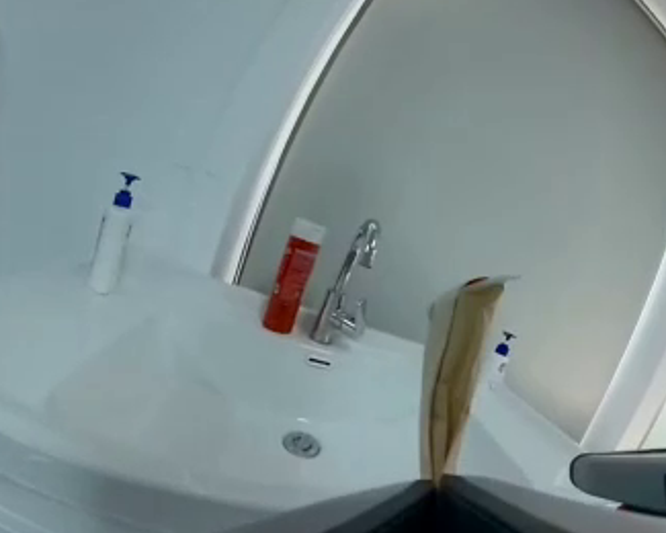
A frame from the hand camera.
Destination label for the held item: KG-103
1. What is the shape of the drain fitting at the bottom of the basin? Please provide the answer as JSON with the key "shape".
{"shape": "round"}
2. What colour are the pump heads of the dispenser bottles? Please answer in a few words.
Dark blue
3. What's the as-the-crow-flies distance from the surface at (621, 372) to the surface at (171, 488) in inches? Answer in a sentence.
That's roughly 64.1 inches.
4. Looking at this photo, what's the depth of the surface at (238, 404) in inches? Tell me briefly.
Estimated at 21.0 inches.
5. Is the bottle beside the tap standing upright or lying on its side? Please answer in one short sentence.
The bottle beside the tap is standing upright.
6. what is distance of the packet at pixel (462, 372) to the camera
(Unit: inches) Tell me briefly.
4.0 inches or so.
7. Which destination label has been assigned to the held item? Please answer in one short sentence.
The destination label assigned to the held item is KG-103.
